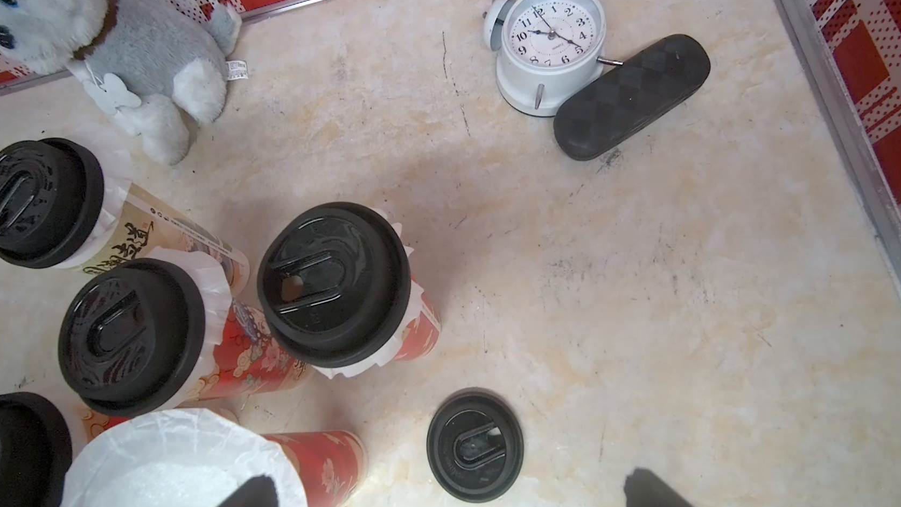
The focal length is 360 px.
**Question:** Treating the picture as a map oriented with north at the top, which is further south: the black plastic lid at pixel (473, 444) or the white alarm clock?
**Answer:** the black plastic lid

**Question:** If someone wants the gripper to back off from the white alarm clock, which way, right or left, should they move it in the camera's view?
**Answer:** left

